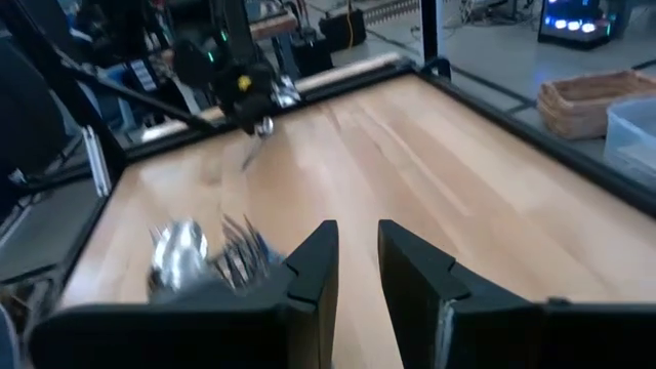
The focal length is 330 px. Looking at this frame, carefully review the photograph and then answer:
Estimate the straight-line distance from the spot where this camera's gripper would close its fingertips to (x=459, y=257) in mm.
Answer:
297

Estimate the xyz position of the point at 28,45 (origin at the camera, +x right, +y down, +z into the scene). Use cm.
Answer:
(-53.7, -24.7, 59.8)

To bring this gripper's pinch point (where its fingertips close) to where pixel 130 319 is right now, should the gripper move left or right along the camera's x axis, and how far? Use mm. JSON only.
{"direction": "left", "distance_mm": 31}

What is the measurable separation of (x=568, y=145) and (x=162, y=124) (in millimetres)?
883

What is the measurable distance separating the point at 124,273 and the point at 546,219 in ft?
1.82

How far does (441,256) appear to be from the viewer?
79 millimetres

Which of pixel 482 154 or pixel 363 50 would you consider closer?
pixel 482 154

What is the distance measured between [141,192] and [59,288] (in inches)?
8.71

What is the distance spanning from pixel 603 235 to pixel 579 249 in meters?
0.03

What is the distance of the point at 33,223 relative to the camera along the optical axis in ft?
8.02

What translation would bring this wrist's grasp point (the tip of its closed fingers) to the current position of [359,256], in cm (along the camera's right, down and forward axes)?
(3.0, 7.0, 29.0)

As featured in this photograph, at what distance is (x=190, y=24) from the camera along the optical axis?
517 mm

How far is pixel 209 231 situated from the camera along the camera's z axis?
0.51 meters

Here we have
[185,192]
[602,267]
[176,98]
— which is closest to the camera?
[602,267]

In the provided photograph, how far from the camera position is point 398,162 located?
21.01 inches

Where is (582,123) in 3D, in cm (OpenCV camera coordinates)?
(131.1, -30.1, 168.3)

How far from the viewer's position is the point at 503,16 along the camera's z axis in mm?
3766

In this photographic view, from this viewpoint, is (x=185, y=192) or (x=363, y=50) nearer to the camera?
(x=185, y=192)

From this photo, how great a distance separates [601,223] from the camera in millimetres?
356

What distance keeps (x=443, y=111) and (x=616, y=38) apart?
315.5cm

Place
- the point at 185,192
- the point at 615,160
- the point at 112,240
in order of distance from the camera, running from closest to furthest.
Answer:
the point at 112,240
the point at 185,192
the point at 615,160

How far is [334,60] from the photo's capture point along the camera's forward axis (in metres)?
3.87

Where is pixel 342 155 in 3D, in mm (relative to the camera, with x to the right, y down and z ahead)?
(30, -48, 589)

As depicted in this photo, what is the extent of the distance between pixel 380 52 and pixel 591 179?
3.64m

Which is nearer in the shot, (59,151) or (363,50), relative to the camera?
(59,151)

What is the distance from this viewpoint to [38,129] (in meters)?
3.00

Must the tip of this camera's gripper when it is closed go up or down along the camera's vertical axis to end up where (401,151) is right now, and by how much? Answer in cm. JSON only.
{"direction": "up", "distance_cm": 7.1}
